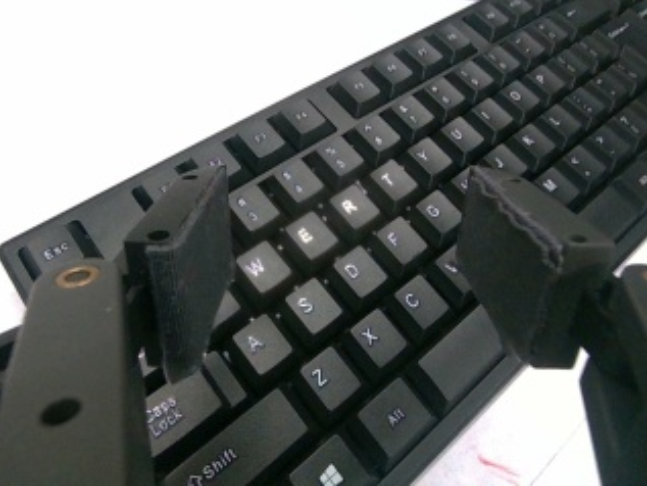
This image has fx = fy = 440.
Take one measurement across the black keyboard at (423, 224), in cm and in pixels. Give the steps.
Actual span ≈ 13.0 cm
Opposite edges: (344, 70), (505, 384)
Span in the image = √((505 − 344)² + (384 − 70)²) = 353 px
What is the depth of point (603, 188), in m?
0.17
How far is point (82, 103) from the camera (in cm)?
18.2
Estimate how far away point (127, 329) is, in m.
0.06
